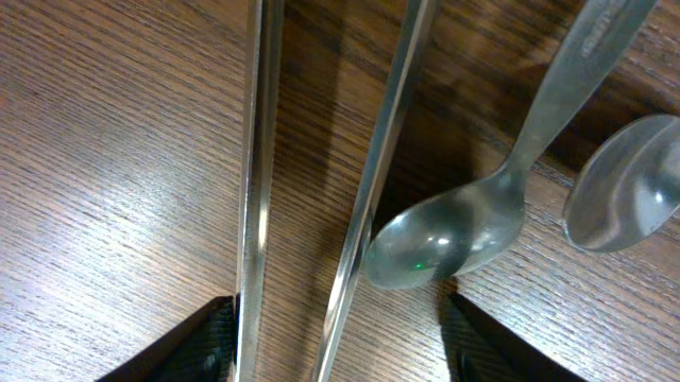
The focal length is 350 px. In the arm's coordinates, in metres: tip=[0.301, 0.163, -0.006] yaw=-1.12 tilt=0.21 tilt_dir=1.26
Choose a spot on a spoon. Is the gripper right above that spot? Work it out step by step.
Spoon: at (624, 196)
Spot straight below the gripper: (340, 301)
Gap right in the picture ≈ 0.061 m
Gap up in the picture ≈ 0.039 m
Picture right, in the arm's axes = (cos(yaw), sin(yaw)) = (cos(-1.12), sin(-1.12)) = (0.436, -0.900)
Picture up, in the arm's axes = (-sin(yaw), cos(yaw)) = (0.900, 0.436)
Move = gap right × picture right + gap up × picture up = 0.061 × (0.436, -0.900) + 0.039 × (0.900, 0.436) = (0.062, -0.038) m
Target = tip + move = (0.301, 0.163) + (0.062, -0.038) = (0.363, 0.125) m
Distance to move = √(0.062² + (-0.038)²) = 0.073 m
Lined up (within 0.02 m)? 0.073 ≥ 0.02, so no
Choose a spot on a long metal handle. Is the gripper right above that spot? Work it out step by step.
Long metal handle: at (249, 285)
Spot straight below the gripper: (340, 301)
Gap right in the picture ≈ -0.026 m
Gap up in the picture ≈ 0.003 m
Picture right, in the arm's axes = (cos(yaw), sin(yaw)) = (cos(-1.12), sin(-1.12)) = (0.436, -0.900)
Picture up, in the arm's axes = (-sin(yaw), cos(yaw)) = (0.900, 0.436)
Move = gap right × picture right + gap up × picture up = -0.026 × (0.436, -0.900) + 0.003 × (0.900, 0.436) = (-0.009, 0.025) m
Target = tip + move = (0.301, 0.163) + (-0.009, 0.025) = (0.292, 0.188) m
Distance to move = √((-0.009)² + 0.025²) = 0.027 m
Lined up (within 0.02 m)? 0.027 ≥ 0.02, so no
